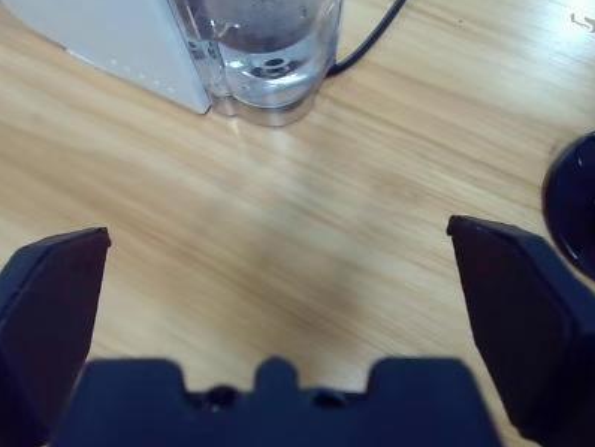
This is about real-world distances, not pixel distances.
dist the spot at <571, 251> to the spot at <120, 311>?

About 28.6 cm.

Could you figure out which of the spot at <558, 281> and the spot at <331, 121> is farther away?

The spot at <331, 121>.

What is the distance between the camera and the spot at <120, 254>?

About 29.4 cm.

So how far away from us is the spot at <438, 222> in this picture?

About 29.5 cm.

